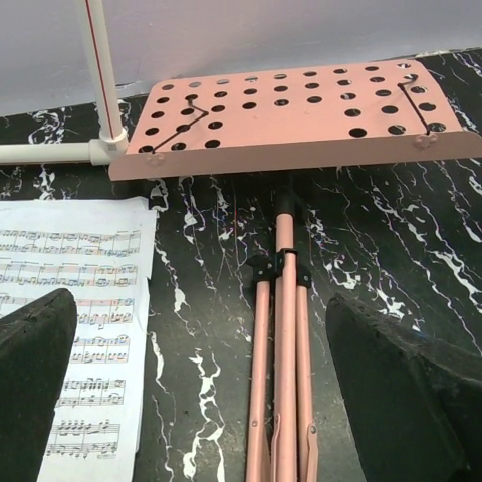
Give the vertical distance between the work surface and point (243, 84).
It's 3.3 cm up.
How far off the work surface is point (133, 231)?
It's 0.0 cm up.
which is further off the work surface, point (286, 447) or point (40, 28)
Point (40, 28) is higher.
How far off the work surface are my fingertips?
The tips are 28.2 cm up.
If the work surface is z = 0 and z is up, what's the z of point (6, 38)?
It's 9.7 cm up.
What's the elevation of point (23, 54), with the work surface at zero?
Its height is 7.2 cm.
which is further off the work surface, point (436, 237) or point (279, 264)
Point (279, 264) is higher.
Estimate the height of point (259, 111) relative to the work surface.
It's 5.2 cm up.
